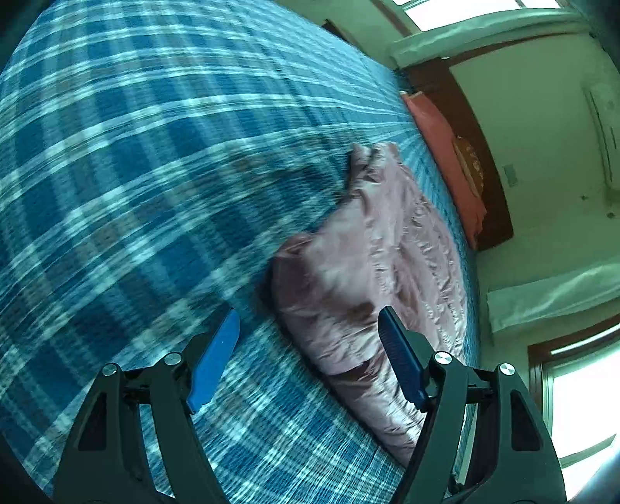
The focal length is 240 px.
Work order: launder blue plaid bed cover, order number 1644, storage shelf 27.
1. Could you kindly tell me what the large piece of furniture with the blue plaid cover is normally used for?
Sleeping or resting
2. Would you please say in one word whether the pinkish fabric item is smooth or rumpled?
Rumpled
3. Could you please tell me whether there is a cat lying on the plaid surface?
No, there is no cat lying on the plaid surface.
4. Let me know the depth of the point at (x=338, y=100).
317 mm.
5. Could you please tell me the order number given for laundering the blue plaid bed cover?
The order number is 1644.
